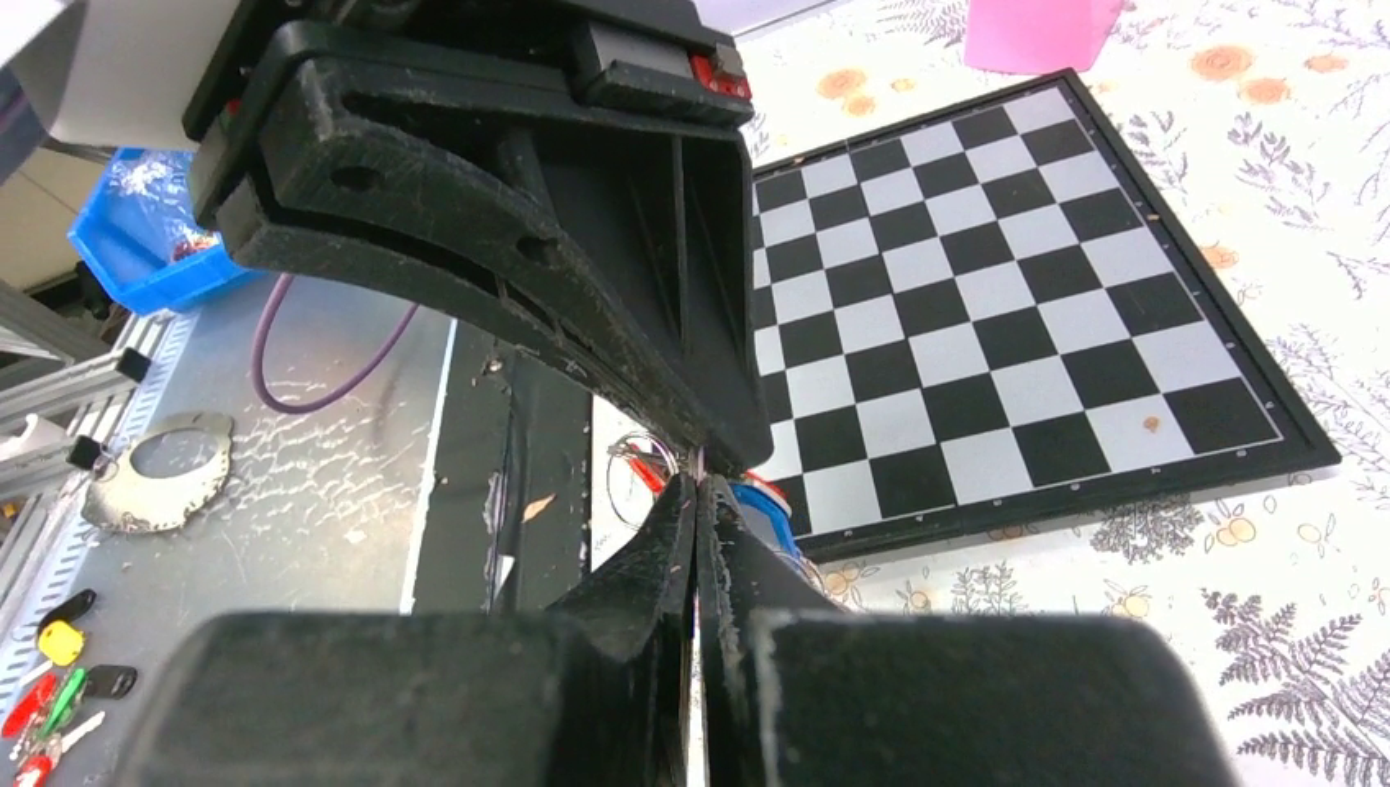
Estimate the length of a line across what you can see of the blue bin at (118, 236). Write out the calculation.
Real size ≈ 15.5 cm
Edges: (95, 189), (199, 302)
Apparent size = √((199 − 95)² + (302 − 189)²) = 154 px
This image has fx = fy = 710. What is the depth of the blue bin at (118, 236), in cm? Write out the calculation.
Distance from the camera = focal length × real size / apparent size = 710 × 15.5 / 154 = 71.5 cm
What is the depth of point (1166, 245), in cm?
38.6
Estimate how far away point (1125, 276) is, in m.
0.382
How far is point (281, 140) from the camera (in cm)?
10.4
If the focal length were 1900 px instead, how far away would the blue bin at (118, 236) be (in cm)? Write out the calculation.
Distance from the camera = focal length × real size / apparent size = 1900 × 15.5 / 154 = 191.2 cm
